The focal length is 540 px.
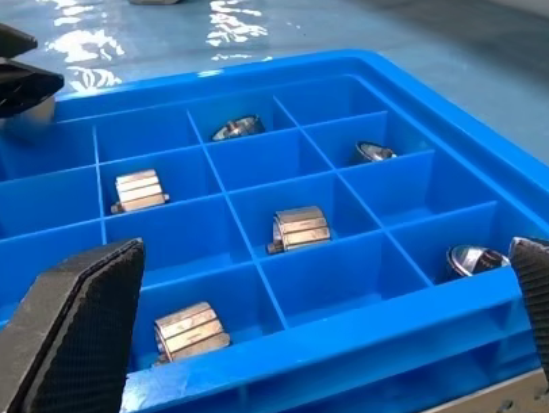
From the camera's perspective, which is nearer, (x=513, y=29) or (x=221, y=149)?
(x=221, y=149)

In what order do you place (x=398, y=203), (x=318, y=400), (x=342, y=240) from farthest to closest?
(x=398, y=203)
(x=342, y=240)
(x=318, y=400)

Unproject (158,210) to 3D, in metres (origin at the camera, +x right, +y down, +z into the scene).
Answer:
(-0.051, 0.002, 0.235)

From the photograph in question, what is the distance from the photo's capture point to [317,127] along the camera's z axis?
295 mm

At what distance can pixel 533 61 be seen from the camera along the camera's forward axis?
450 mm

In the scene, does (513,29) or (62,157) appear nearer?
(62,157)

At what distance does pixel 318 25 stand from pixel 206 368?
0.489m

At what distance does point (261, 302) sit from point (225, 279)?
0.053 feet

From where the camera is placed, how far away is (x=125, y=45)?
0.555 metres

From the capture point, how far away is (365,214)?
231 millimetres

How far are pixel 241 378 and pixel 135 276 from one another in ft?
0.185

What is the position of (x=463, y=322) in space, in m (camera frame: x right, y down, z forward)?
(0.058, 0.036, 0.166)

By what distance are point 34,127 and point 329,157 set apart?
16.3 cm

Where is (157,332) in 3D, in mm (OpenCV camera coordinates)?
(-40, 43, 183)

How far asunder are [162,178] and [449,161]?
0.142m

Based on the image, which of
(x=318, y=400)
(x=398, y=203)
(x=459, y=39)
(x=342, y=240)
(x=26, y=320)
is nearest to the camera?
(x=26, y=320)

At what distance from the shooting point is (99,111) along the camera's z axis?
0.300 metres

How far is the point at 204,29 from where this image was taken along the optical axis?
1.927ft

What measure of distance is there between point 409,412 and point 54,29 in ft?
1.971

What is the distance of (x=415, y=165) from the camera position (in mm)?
264

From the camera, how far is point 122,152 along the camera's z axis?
31.1cm

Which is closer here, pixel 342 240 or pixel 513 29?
pixel 342 240

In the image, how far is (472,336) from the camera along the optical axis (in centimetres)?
16.8
